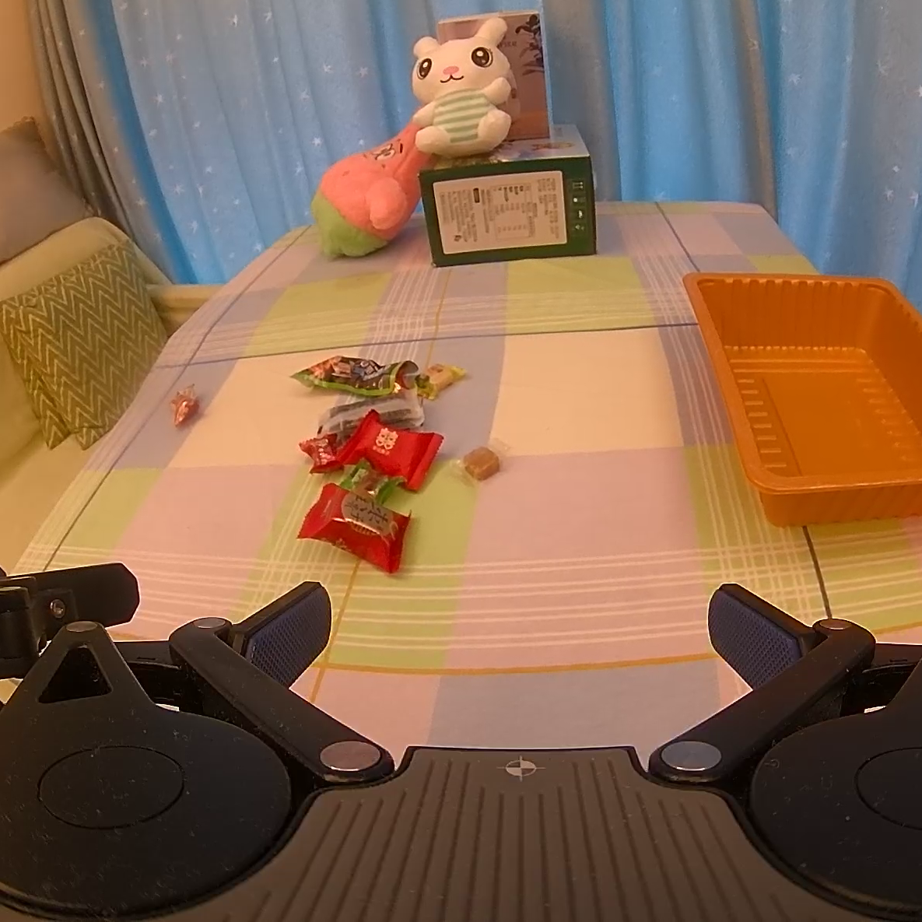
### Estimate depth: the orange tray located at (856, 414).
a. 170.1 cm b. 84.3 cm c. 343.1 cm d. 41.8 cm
d

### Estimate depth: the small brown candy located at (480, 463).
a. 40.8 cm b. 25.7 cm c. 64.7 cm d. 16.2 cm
a

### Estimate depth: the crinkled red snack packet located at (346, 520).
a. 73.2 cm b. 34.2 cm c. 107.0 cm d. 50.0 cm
b

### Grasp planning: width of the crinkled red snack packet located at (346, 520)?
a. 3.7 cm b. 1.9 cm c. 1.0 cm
a

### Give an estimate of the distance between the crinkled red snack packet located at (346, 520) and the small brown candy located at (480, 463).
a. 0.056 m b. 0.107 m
b

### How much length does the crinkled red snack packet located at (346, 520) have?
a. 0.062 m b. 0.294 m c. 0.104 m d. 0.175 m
a

